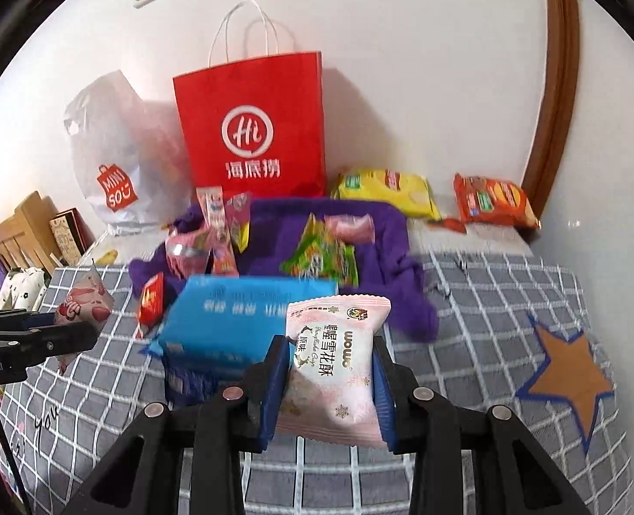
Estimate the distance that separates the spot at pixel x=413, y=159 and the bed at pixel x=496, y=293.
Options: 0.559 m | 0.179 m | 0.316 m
0.316 m
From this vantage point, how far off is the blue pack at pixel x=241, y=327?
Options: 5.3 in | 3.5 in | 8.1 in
8.1 in
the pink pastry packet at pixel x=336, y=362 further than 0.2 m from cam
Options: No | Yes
No
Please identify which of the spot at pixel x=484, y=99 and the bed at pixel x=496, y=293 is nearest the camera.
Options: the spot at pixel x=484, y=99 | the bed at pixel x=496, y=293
the bed at pixel x=496, y=293
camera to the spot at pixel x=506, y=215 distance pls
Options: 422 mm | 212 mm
422 mm
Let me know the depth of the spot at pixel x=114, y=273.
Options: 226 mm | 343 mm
343 mm
